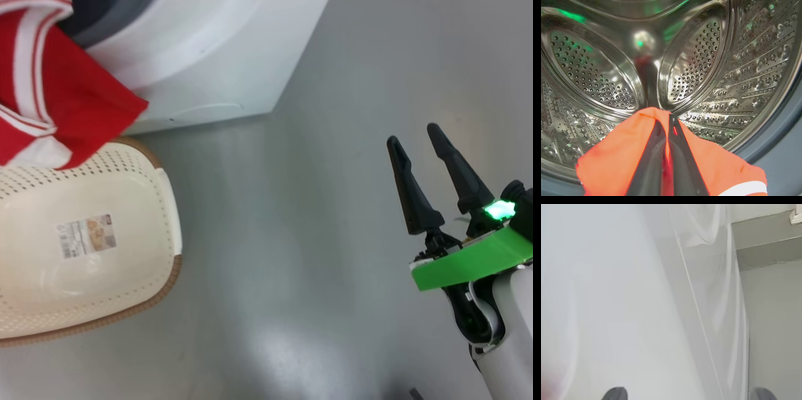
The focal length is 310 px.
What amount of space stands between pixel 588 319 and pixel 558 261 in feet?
0.140

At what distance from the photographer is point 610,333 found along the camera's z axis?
0.734ft

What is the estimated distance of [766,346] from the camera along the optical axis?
0.622 m

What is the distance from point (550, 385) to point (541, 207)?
17.1 centimetres

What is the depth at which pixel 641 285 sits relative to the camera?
0.640 ft

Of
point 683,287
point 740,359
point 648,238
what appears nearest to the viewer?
point 648,238

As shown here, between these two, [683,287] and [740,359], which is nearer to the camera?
[683,287]

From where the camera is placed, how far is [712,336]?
29.8 centimetres

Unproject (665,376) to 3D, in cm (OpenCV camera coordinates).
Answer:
(-0.4, 5.7, 23.5)

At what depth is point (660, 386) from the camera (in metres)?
0.244

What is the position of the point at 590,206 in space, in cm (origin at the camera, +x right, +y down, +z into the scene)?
(-4.3, -5.0, 17.5)

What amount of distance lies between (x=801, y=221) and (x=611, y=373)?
769mm

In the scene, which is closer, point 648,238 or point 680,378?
point 648,238

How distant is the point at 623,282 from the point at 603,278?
0.013m

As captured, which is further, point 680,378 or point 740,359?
point 740,359

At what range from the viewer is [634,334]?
0.219 metres

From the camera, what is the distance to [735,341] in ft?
1.420

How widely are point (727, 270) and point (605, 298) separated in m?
0.268

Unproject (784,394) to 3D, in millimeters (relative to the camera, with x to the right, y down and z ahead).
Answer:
(194, 157, 514)

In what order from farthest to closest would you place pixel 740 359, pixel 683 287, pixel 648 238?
pixel 740 359, pixel 683 287, pixel 648 238

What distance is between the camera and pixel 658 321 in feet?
0.680

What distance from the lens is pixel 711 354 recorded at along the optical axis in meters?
0.279

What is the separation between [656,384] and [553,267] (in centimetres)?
11.5
